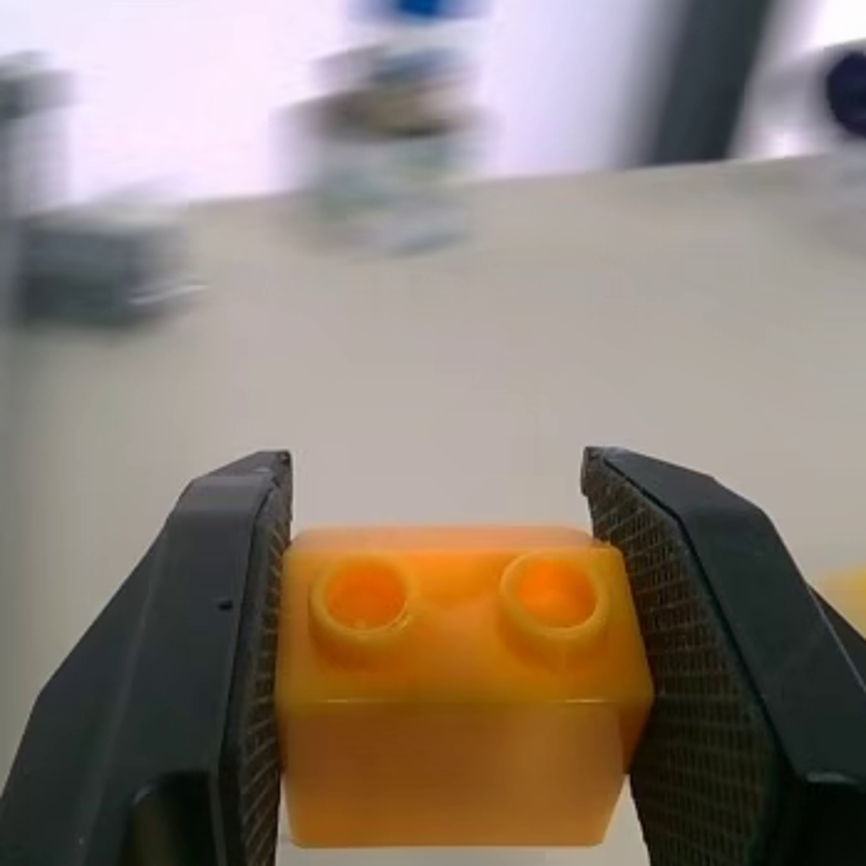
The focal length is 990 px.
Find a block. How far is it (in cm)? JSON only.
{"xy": [455, 676], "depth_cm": 7.9}
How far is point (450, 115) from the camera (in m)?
0.526
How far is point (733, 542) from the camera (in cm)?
7.6
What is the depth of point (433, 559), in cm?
8.4
